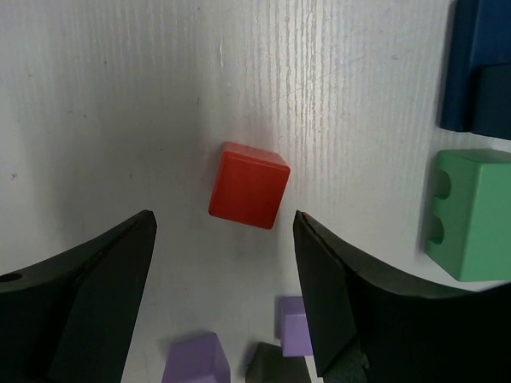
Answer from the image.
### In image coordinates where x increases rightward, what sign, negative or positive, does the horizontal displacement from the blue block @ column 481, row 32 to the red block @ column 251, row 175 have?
negative

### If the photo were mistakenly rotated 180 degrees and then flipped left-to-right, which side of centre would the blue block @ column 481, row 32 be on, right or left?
right

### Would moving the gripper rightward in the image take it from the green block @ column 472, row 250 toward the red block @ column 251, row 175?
no

